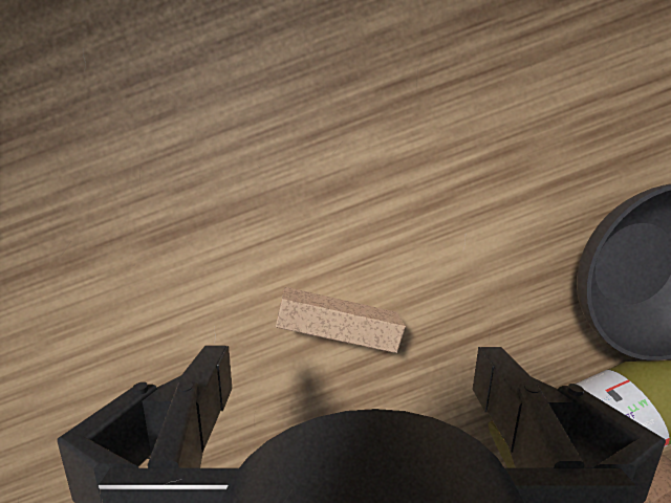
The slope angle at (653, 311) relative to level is 28°.
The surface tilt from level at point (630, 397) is 58°.
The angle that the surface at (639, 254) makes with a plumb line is 90°.
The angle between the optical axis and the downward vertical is 13°.
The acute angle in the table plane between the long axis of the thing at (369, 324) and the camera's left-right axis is 15°.
